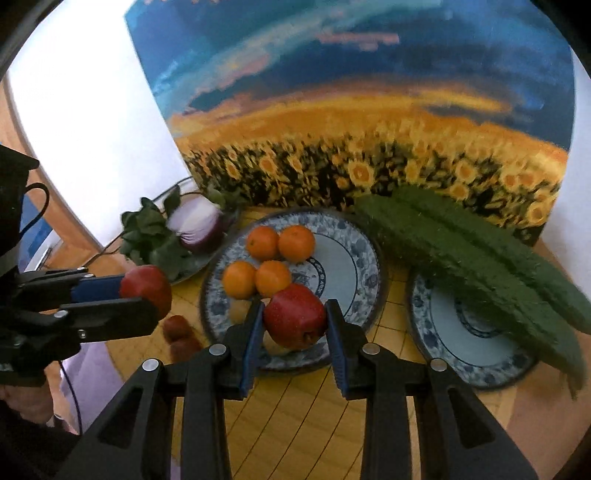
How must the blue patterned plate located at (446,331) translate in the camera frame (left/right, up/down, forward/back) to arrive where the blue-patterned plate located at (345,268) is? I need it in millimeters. 68 mm left, then 43 mm up, then 64 mm forward
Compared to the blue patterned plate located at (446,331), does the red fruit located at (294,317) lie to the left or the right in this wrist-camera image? Left
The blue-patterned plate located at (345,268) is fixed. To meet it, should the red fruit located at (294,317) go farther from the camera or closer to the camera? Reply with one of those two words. Farther
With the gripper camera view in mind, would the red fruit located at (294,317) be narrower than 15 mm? No
